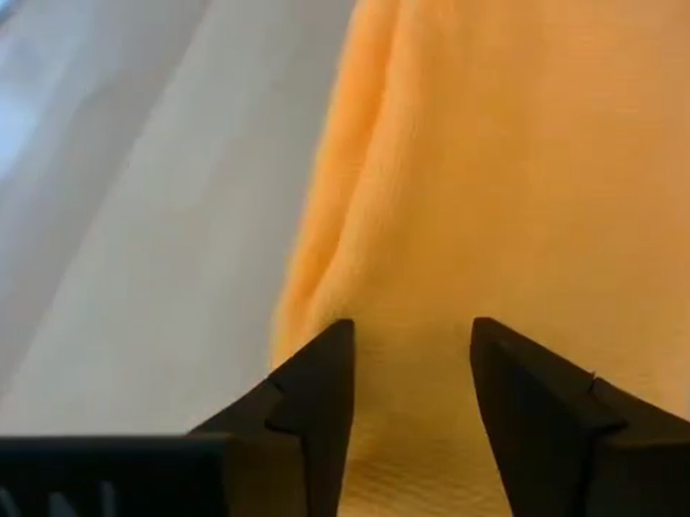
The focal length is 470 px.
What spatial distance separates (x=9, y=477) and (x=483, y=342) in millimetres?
77

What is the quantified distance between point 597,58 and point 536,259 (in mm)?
62

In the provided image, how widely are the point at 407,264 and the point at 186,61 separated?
0.421 feet

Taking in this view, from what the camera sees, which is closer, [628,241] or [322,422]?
[322,422]

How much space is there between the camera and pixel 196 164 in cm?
17.4

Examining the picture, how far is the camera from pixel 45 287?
17.8 cm

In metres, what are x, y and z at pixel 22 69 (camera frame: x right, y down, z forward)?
(-0.138, -0.081, 0.205)

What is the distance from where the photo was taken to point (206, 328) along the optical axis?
159mm

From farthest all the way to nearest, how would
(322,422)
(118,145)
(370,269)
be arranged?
(118,145) > (370,269) > (322,422)

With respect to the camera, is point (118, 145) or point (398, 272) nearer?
point (398, 272)

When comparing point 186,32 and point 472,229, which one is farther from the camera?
point 186,32

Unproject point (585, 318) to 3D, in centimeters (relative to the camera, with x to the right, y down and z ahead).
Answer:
(6.5, 1.6, 12.1)

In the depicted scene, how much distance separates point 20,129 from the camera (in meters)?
0.198

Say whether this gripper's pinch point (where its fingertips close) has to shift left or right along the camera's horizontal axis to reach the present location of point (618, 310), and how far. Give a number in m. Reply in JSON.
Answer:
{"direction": "right", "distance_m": 0.059}

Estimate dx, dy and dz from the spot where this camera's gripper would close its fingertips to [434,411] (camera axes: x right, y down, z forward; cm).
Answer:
(0.8, 1.9, 0.9)

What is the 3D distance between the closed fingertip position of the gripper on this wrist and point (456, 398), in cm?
2.3

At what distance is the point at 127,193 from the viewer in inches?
7.02

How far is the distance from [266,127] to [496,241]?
9.3 centimetres

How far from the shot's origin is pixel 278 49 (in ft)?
0.576

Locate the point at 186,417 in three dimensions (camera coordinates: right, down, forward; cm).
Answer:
(-5.2, 5.2, 15.4)

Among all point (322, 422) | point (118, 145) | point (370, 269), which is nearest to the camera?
point (322, 422)

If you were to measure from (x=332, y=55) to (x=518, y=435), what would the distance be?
143 millimetres

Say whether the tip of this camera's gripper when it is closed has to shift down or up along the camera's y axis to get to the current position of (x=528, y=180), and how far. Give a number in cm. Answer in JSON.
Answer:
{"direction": "up", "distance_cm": 4.2}

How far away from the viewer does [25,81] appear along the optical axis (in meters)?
0.203

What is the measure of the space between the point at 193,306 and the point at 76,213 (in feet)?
0.210

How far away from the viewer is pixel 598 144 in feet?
0.419

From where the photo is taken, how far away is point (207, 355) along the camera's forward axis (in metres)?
0.157
